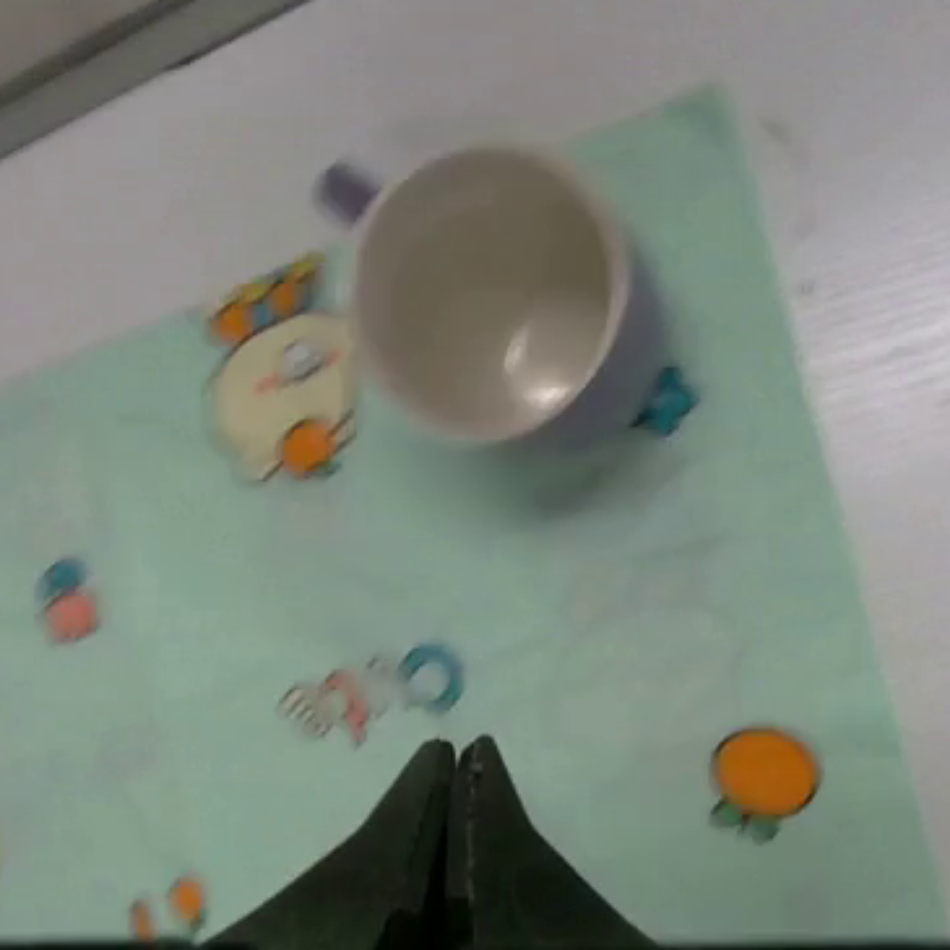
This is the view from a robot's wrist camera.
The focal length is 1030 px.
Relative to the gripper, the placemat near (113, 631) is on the left.
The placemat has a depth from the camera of 455 millimetres.
